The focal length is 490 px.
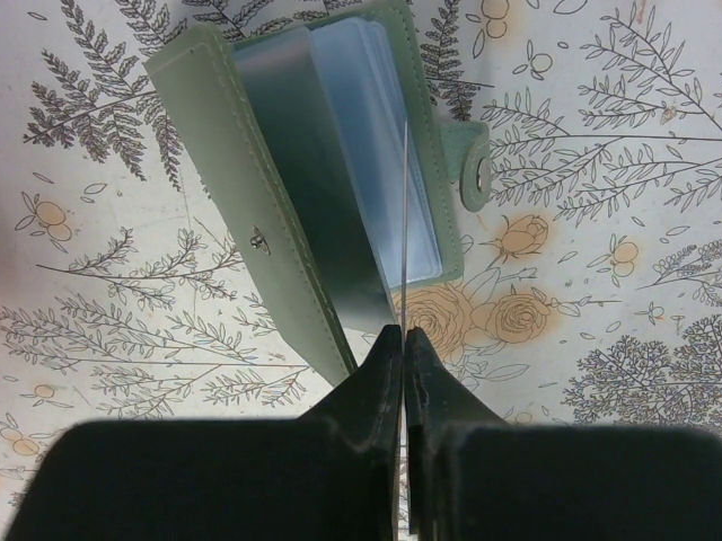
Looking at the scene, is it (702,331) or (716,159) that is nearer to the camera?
(716,159)

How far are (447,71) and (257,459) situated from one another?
158mm

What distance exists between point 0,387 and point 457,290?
0.703ft

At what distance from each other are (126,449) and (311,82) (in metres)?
0.11

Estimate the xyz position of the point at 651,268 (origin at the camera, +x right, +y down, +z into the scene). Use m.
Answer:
(0.123, -0.001, 0.196)

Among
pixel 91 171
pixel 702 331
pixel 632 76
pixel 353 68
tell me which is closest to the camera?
pixel 353 68

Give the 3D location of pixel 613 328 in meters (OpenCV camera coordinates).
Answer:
(0.115, 0.026, 0.211)

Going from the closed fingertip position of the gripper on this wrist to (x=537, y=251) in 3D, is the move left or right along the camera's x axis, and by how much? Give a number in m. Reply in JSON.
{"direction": "right", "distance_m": 0.059}

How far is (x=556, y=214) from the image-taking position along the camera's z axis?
0.19m

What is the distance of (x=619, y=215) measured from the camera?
0.609 ft

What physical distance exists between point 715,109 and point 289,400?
21.5 cm

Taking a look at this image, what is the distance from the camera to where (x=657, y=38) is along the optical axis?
0.16m

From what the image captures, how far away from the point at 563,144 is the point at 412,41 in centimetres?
6.7

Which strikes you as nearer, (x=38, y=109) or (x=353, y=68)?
(x=353, y=68)

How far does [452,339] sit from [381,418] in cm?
14.4

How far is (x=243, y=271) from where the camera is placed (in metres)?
0.20

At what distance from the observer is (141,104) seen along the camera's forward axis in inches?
6.90

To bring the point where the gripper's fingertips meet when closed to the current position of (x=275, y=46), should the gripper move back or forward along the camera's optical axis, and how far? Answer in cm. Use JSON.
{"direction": "back", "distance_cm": 1.8}

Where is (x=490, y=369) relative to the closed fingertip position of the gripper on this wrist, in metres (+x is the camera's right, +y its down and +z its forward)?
(0.047, 0.026, 0.076)

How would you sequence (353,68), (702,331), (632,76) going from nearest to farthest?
1. (353,68)
2. (632,76)
3. (702,331)

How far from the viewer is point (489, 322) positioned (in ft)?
0.69

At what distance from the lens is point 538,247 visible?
19.4cm

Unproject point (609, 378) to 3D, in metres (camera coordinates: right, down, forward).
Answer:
(0.120, 0.052, 0.224)

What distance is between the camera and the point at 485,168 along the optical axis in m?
0.18

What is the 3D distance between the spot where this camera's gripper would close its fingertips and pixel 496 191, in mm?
73

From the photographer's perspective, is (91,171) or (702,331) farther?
(702,331)

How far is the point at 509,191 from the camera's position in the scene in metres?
0.18
